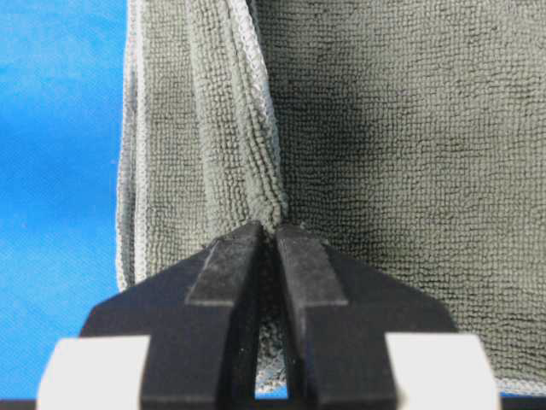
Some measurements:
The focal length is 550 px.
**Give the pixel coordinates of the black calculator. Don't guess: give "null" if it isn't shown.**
null

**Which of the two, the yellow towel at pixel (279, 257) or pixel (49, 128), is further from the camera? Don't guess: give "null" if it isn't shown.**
null

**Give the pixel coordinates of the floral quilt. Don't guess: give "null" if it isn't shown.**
null

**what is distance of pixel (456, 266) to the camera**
17.4 centimeters

